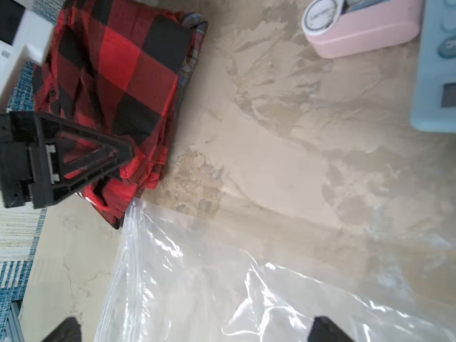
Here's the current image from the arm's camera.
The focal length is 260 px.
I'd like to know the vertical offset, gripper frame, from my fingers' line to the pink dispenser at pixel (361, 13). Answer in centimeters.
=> Up 10.9 cm.
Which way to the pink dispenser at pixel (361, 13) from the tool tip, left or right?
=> Right.
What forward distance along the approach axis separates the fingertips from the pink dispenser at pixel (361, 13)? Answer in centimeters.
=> ~13.3 cm.
